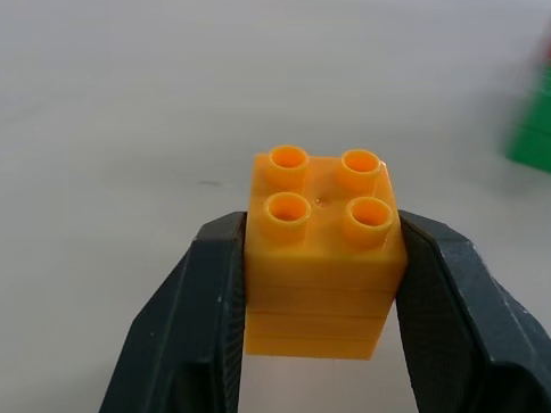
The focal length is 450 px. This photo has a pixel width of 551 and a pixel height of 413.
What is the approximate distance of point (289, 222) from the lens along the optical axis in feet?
0.28

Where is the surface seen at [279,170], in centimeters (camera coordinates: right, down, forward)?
(0.1, -0.8, 9.6)

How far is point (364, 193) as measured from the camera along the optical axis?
0.321 ft

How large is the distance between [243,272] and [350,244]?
0.02 m

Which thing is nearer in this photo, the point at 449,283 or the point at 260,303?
the point at 449,283

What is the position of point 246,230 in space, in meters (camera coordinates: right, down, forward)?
(-0.006, 0.005, 0.089)

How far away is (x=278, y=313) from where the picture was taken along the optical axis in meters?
0.10

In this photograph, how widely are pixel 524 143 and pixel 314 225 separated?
0.17m

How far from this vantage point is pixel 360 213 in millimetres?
89

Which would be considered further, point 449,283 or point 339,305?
point 339,305

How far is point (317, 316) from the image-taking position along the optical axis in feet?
0.32

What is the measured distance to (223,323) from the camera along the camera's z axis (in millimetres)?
66

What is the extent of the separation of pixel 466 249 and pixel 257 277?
0.04 metres

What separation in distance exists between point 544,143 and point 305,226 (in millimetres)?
176

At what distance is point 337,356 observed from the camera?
102 mm

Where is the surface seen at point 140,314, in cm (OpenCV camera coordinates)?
(-2.0, 1.6, 6.8)

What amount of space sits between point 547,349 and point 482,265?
0.049 ft

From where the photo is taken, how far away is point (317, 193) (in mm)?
98

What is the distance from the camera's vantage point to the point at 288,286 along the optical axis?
0.09 m

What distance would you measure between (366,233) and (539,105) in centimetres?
16.7
